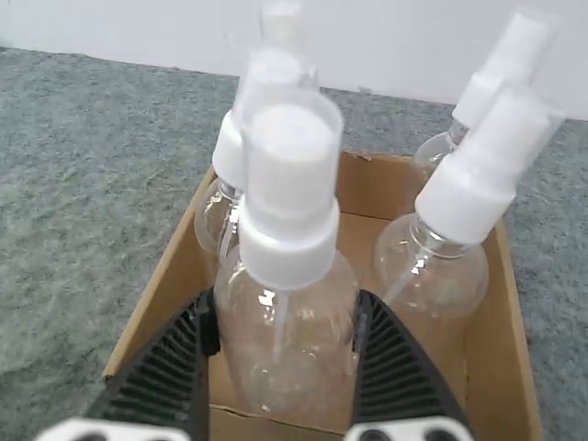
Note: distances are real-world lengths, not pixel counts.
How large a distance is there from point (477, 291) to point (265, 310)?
0.078m

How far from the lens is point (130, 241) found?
25.2 cm

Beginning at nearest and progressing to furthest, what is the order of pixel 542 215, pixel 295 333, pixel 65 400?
pixel 295 333, pixel 65 400, pixel 542 215

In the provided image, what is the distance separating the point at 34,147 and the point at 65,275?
13.3 cm

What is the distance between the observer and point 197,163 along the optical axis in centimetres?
30.7

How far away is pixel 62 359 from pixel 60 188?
0.128 meters

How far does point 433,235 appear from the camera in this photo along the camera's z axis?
13.8 centimetres

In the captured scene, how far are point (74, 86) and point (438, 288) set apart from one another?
370 mm

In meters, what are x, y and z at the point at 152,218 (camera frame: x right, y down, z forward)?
(-0.096, -0.002, 0.266)

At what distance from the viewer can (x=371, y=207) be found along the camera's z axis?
0.920ft

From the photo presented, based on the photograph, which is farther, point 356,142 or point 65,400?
point 356,142

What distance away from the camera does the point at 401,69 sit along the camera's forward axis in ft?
1.290

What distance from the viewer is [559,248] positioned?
272mm

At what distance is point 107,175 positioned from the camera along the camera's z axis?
11.49 inches

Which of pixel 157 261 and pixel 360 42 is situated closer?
pixel 157 261

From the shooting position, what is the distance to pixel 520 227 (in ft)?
0.933

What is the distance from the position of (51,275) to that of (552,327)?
0.913ft

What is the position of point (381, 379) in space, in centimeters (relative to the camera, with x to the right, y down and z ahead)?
(1.8, 3.6, 9.4)

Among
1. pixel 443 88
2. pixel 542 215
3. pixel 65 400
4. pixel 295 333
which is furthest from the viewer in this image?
pixel 443 88

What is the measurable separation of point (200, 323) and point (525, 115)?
109mm

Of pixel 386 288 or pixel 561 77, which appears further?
pixel 561 77

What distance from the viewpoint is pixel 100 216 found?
264mm

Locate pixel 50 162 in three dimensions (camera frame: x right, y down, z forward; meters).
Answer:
(-0.180, -0.042, 0.298)
